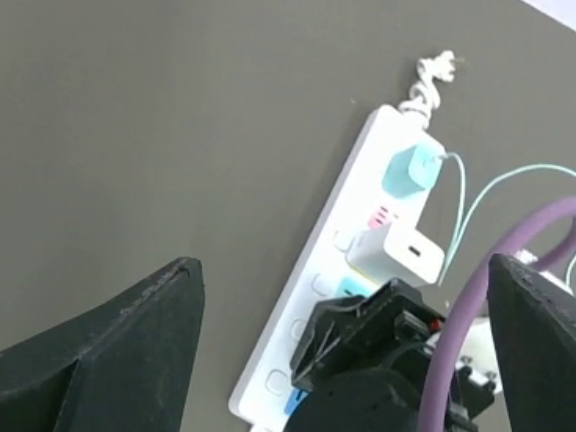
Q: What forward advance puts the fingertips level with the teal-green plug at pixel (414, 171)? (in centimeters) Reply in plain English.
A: The approach depth from the fingertips to the teal-green plug at pixel (414, 171) is about 28.1 centimeters.
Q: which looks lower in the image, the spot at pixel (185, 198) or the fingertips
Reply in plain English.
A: The fingertips are lower in the image.
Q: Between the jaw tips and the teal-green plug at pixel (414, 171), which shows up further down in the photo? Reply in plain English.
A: In the photo, the jaw tips appear further down.
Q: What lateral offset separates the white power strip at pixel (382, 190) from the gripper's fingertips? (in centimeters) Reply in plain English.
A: Centering the tool tip on the white power strip at pixel (382, 190) calls for a sideways translation of 3.5 centimeters right.
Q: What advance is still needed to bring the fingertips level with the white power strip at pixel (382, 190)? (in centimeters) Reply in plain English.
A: Measured along the approach axis, the fingertips are short of the white power strip at pixel (382, 190) by 27.6 centimeters.
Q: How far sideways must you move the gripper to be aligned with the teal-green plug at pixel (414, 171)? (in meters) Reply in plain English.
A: The left/right gap between the gripper fingers and the teal-green plug at pixel (414, 171) measures 0.062 meters right.
